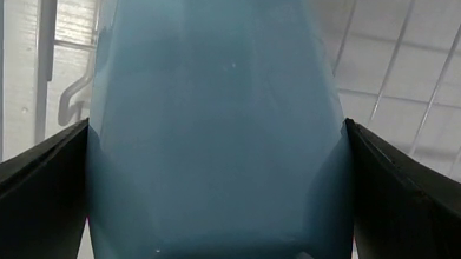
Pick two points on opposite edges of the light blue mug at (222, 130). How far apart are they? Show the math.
Physical size ≈ 6.5 cm
Opposite edges: (91, 130), (342, 130)
Apparent size = 342 − 91 = 251 px
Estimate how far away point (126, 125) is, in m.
0.11
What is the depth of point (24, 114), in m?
0.27
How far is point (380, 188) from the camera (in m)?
0.11
